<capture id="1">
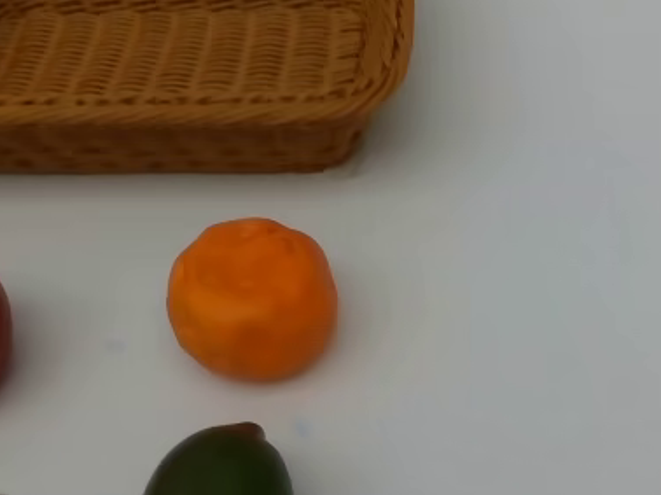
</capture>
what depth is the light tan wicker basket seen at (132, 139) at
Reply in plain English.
Relative to the camera, the light tan wicker basket seen at (132, 139) sits at a depth of 21 inches.
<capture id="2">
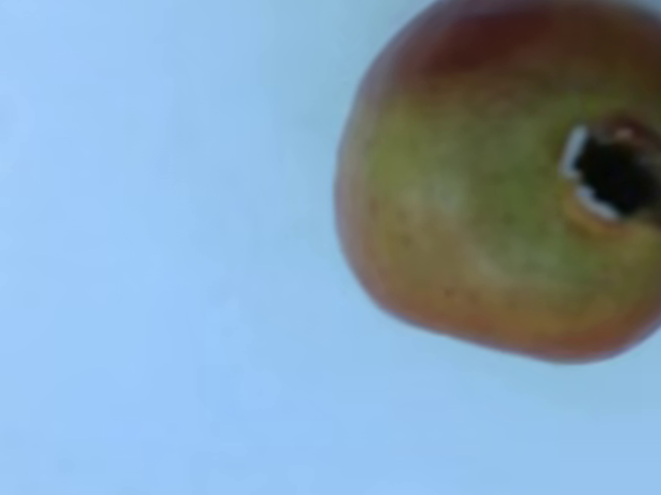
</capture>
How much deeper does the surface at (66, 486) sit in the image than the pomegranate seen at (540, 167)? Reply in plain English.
Taking the pomegranate seen at (540, 167) as the reference, the surface at (66, 486) is farther away by 5 inches.
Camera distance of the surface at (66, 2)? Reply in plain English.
By my estimate, the surface at (66, 2) is 10 inches from the camera.
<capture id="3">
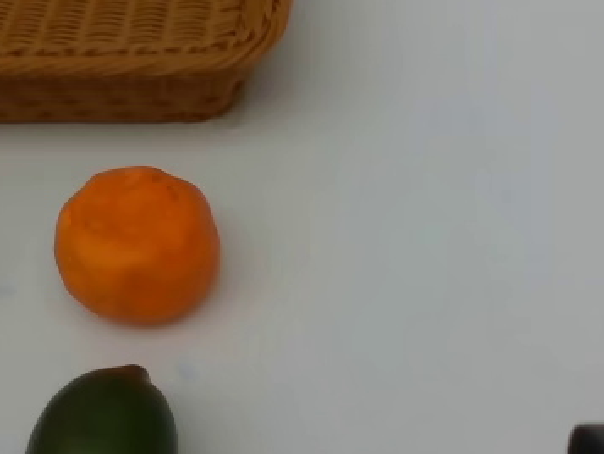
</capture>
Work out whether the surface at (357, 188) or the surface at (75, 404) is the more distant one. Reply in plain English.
Ranking the surface at (357, 188) and the surface at (75, 404) by depth, the farther comes out as the surface at (357, 188).
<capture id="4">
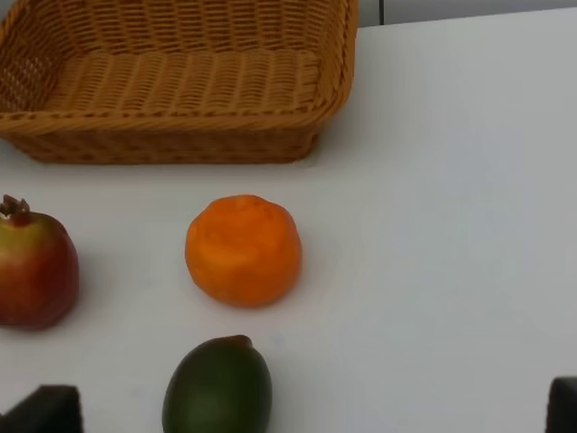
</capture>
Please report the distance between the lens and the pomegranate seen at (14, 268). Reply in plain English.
Seen from the camera, the pomegranate seen at (14, 268) lies at a depth of 17 inches.
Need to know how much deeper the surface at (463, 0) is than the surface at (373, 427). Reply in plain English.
With the surface at (373, 427) set to zero depth, the surface at (463, 0) sits at 12 inches.
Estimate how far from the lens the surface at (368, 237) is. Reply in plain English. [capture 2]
In camera coordinates, the surface at (368, 237) has a depth of 8 inches.
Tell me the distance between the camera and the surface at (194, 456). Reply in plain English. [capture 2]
Looking through the camera, the surface at (194, 456) is about 11 inches away.
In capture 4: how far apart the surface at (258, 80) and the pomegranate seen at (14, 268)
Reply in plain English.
The 3D distance between the surface at (258, 80) and the pomegranate seen at (14, 268) comes to 11 inches.
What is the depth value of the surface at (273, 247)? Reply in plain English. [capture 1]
The estimated depth of the surface at (273, 247) from the camera is 18 inches.
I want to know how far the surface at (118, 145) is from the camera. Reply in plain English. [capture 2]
From where the picture was taken, the surface at (118, 145) is about 11 inches away.
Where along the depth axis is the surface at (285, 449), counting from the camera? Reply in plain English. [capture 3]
The camera sees the surface at (285, 449) at a depth of 16 inches.
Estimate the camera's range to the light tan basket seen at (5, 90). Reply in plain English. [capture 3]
The picture puts the light tan basket seen at (5, 90) at a depth of 20 inches.
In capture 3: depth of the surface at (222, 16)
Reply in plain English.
The range from the camera to the surface at (222, 16) is 24 inches.
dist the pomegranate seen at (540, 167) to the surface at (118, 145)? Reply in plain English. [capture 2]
The pomegranate seen at (540, 167) and the surface at (118, 145) are 5 inches apart.
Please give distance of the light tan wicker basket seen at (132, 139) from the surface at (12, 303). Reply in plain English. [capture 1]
The estimated distance from the surface at (12, 303) to the light tan wicker basket seen at (132, 139) is 4 inches.
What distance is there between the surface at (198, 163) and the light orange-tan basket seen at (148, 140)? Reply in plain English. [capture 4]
The real-world distance between the surface at (198, 163) and the light orange-tan basket seen at (148, 140) is approximately 2 inches.
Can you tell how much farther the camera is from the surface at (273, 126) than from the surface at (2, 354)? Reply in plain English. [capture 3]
The depth offset of the surface at (273, 126) relative to the surface at (2, 354) is 4 inches.
